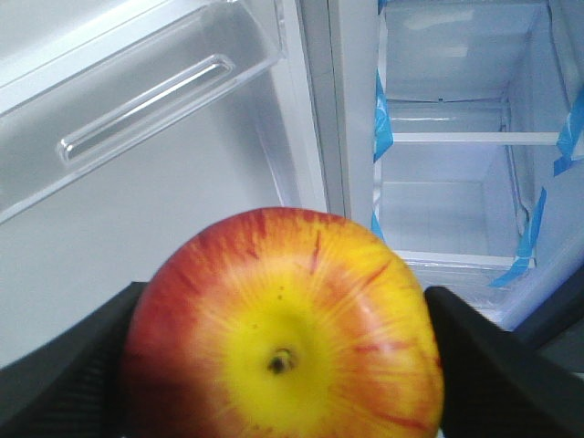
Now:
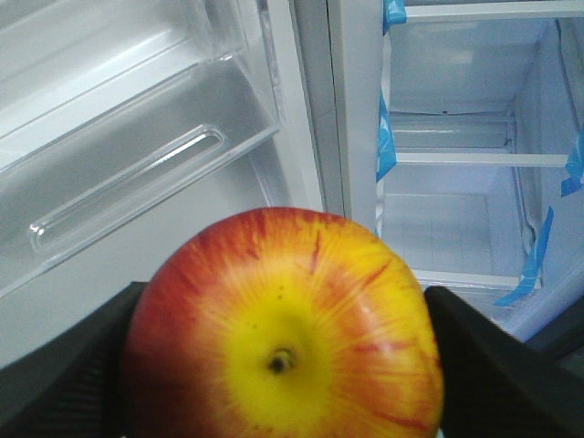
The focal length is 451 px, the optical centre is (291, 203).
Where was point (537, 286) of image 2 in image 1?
[530, 265]
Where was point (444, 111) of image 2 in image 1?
[440, 99]
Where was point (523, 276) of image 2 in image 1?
[517, 257]
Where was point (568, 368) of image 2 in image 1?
[563, 347]
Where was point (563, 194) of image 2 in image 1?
[555, 174]
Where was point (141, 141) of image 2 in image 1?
[155, 72]
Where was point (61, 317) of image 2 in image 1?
[73, 270]
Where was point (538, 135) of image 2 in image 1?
[531, 119]
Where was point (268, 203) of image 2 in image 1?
[269, 165]
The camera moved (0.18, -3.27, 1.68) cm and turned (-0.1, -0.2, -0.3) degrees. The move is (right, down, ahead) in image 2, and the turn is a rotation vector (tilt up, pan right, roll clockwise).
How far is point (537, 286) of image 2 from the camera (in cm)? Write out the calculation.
Same point in image 1: (530, 265)
Lens distortion: small
Corrected for the turn = (530, 265) rotated by (0.1, 0.2, 0.3) degrees = (532, 266)
Parallax in y = 266 - 286 = -20 px
Pixels from centre = 266 - 203 = 63 px
Depth = (focal length * move down - pixels from centre * move ahead) / parallax = (451 * (-3.27) - 63 * 1.68) / (-20) = (-1474.77 - 105.84) / (-20) = -1580.61 / (-20) = 79.0 cm
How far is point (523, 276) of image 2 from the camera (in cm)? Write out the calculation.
Same point in image 1: (517, 257)
Lens distortion: small
Corrected for the turn = (517, 257) rotated by (0.1, 0.2, 0.3) degrees = (519, 257)
Parallax in y = 257 - 276 = -19 px
Pixels from centre = 257 - 203 = 54 px
Depth = (focal length * move down - pixels from centre * move ahead) / parallax = (451 * (-3.27) - 54 * 1.68) / (-19) = (-1474.77 - 90.72) / (-19) = -1565.49 / (-19) = 82.4 cm
